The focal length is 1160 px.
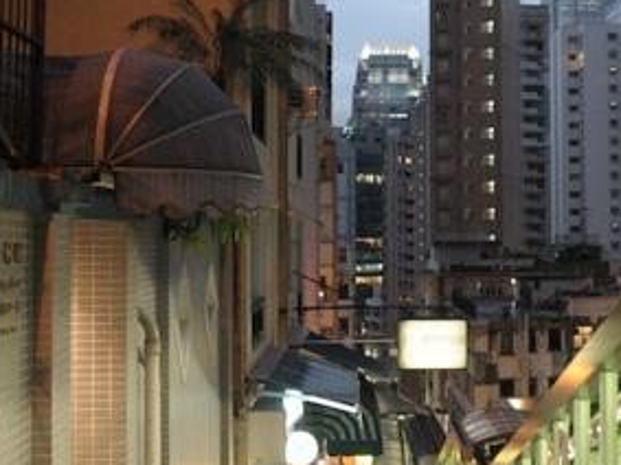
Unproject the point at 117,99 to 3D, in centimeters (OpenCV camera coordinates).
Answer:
(-126, -89, 792)

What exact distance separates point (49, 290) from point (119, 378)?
6.12 ft

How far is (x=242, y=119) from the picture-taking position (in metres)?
8.85

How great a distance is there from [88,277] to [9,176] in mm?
2549

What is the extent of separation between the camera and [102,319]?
8299mm

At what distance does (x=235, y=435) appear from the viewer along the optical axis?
52.0 ft

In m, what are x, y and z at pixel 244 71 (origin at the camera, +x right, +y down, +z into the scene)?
(-0.84, -2.11, 15.33)

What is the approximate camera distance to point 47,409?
650cm

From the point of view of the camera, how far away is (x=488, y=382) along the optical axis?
56.8m

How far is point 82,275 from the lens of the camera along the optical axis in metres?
8.34

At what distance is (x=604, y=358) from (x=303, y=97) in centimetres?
1245

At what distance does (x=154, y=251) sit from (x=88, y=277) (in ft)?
4.61

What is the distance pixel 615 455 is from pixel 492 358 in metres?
43.0

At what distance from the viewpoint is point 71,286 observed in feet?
25.9

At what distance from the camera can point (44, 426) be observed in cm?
647

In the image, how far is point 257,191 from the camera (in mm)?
8776

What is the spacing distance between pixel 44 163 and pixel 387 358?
77.5ft

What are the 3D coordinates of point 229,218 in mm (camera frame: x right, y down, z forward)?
(-775, -147, 11689)
